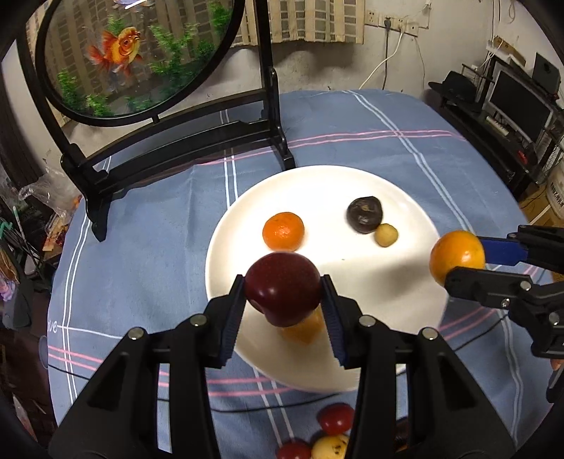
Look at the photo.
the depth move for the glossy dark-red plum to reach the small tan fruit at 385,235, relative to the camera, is farther
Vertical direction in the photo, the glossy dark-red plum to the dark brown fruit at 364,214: up.
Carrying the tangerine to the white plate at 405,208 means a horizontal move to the right in the frame.
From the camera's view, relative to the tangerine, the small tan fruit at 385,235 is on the right.
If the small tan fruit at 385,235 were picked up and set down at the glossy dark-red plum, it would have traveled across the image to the left.
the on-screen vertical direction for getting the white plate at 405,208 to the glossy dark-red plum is down
